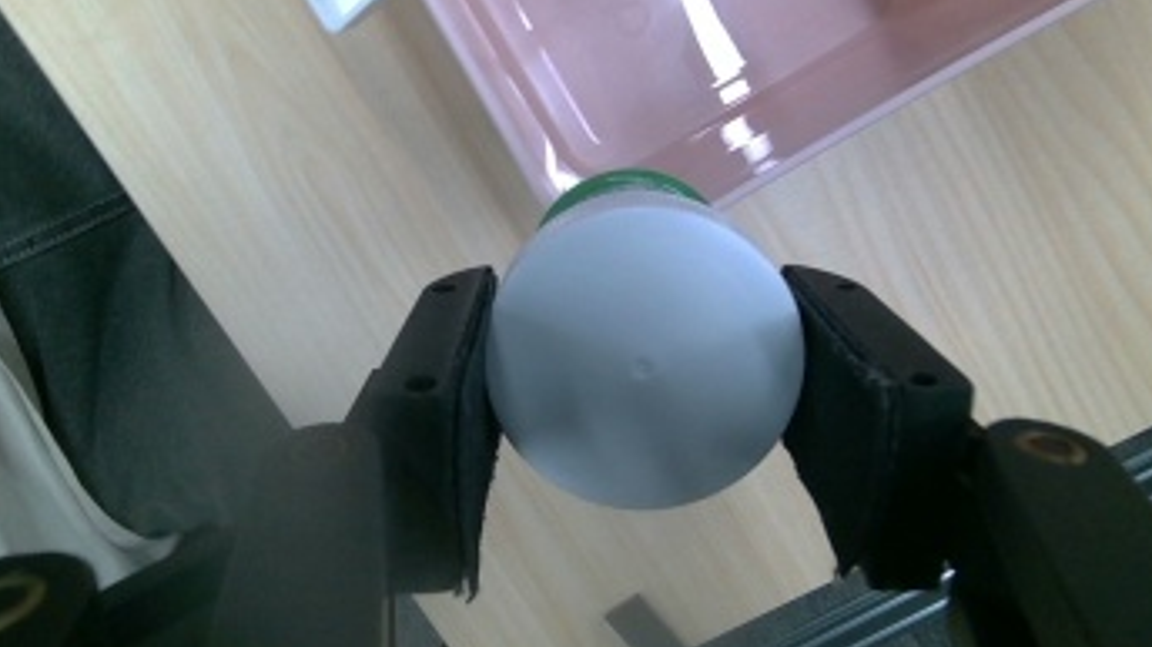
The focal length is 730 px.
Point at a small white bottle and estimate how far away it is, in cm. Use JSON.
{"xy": [644, 323], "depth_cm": 8.8}
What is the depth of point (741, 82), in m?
0.288
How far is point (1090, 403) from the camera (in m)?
0.321
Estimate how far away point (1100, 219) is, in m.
0.302
